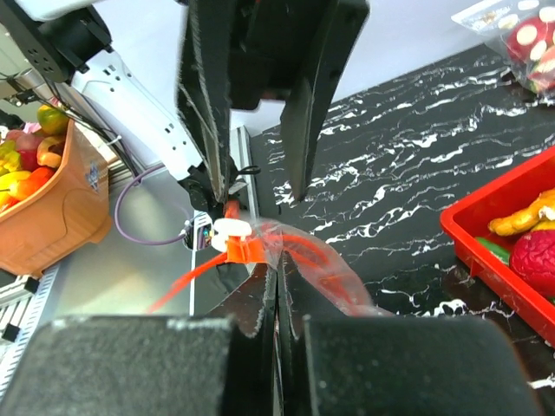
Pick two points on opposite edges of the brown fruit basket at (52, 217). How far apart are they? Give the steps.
Physical size: about 34.7 cm
Opposite edges: (16, 273), (103, 156)
Size in pixels = sqrt((103 - 16)^2 + (273 - 156)^2) = 146 px
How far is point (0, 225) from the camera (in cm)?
62.2
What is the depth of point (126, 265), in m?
0.66
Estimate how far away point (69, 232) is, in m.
0.69
